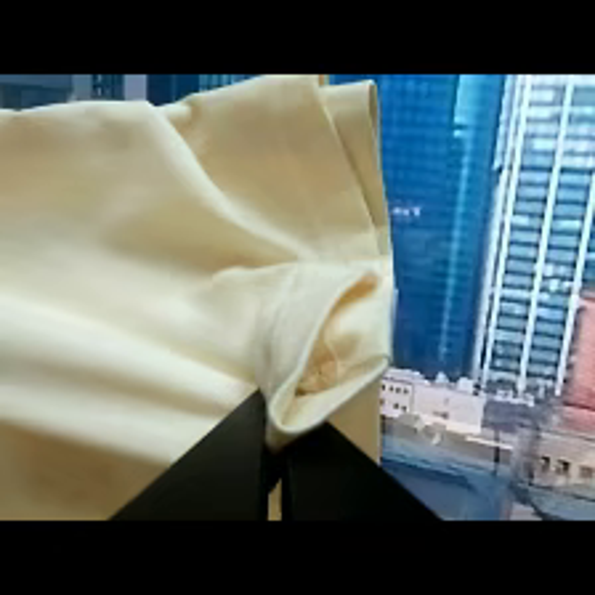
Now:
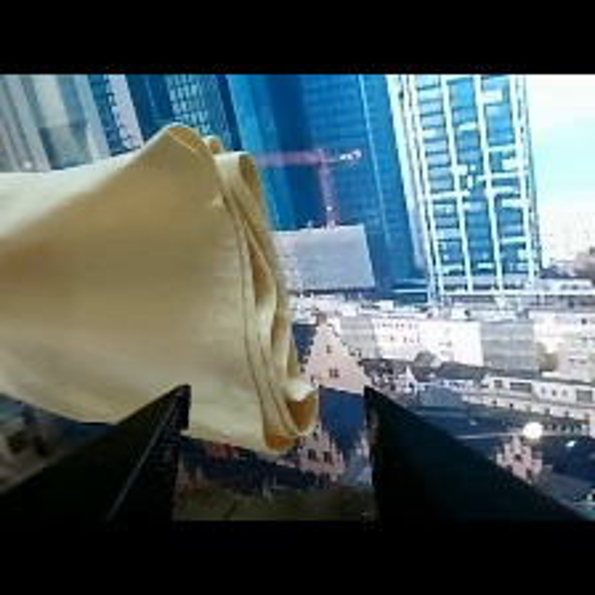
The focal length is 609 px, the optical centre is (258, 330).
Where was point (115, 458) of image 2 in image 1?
on the gripper
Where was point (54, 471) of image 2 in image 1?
on the gripper
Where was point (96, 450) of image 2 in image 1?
on the gripper
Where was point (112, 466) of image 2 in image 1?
on the gripper
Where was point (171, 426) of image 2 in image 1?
on the gripper
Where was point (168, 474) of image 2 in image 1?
on the gripper
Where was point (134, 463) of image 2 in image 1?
on the gripper
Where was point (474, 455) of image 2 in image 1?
on the gripper
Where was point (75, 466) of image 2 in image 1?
on the gripper
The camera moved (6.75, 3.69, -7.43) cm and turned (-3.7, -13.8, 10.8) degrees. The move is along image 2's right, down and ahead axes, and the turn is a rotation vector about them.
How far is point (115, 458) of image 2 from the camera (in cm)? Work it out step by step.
Match in image 1: it moves with the camera, so can't triangulate
Depth by eye ≈ 13.3 cm
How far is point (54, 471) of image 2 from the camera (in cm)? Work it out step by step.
Match in image 1: it moves with the camera, so can't triangulate
Depth by eye ≈ 12.4 cm
